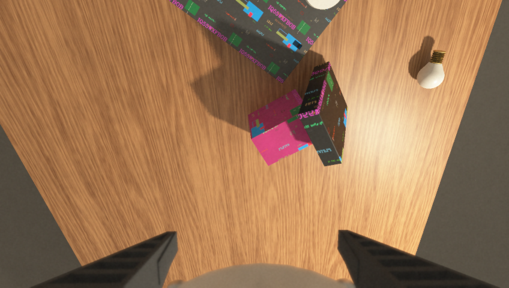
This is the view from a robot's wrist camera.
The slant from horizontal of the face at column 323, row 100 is 65°.
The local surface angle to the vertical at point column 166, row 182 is 90°.
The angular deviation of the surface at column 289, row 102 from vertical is 0°.
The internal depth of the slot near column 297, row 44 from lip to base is 8 mm.
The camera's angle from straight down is 29°.
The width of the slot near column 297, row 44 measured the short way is 6 mm.
